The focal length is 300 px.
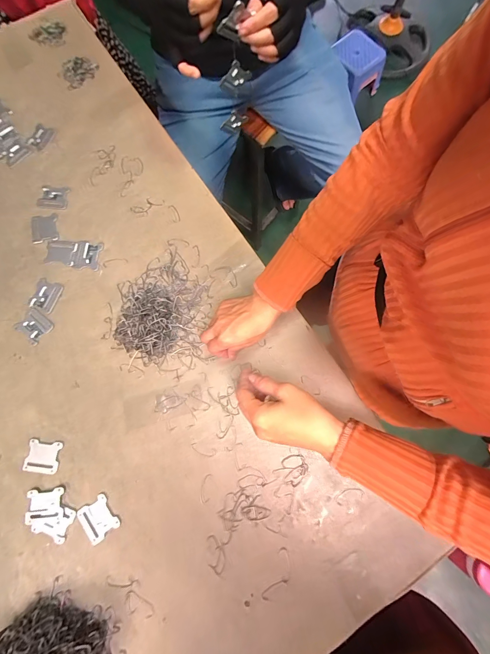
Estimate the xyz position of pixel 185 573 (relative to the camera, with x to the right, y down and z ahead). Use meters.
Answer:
(-0.082, 0.339, 0.423)

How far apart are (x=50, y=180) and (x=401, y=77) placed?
6.551ft

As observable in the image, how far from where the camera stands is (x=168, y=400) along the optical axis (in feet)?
1.519

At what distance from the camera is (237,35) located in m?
0.404

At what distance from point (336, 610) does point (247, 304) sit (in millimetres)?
430

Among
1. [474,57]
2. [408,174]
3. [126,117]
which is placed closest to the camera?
[474,57]

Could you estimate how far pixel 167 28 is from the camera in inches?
13.93

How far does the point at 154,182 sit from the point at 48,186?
0.189m

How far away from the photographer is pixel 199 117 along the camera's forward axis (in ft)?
2.165

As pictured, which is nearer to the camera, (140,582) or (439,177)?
(439,177)

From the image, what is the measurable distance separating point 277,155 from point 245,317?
961 millimetres

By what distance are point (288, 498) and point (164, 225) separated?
1.568ft

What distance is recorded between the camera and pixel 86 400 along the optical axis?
46.8 cm

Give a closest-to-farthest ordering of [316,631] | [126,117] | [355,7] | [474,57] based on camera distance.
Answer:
[474,57] → [316,631] → [126,117] → [355,7]

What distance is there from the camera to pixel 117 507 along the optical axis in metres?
0.441

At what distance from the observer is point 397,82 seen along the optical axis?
5.339 ft

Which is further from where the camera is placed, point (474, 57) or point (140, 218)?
point (140, 218)

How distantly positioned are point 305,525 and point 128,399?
1.038 ft

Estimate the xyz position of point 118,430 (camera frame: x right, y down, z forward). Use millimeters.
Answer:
(-191, 155, 458)

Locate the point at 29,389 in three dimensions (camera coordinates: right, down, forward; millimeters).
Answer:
(-335, 97, 472)

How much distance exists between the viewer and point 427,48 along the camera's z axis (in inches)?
68.25

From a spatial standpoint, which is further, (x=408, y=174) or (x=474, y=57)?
(x=408, y=174)

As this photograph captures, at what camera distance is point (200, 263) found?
50.2cm
